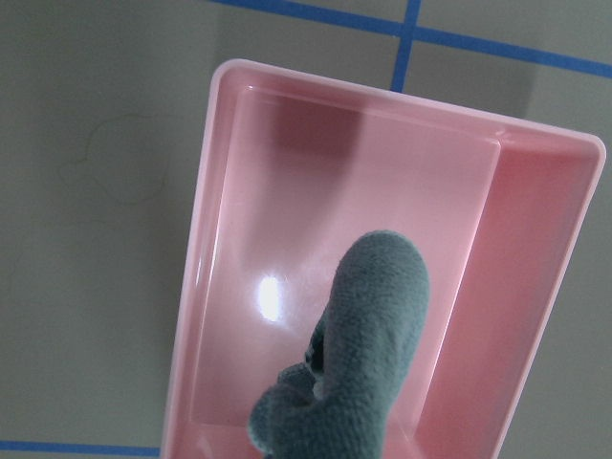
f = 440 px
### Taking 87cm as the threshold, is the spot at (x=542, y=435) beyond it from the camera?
nope

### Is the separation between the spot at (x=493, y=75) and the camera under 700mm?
yep

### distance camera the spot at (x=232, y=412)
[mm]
411mm

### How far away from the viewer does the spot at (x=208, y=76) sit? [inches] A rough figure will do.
13in

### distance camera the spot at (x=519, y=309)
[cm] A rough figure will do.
33cm

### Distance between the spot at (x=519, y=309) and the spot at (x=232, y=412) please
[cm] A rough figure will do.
27cm

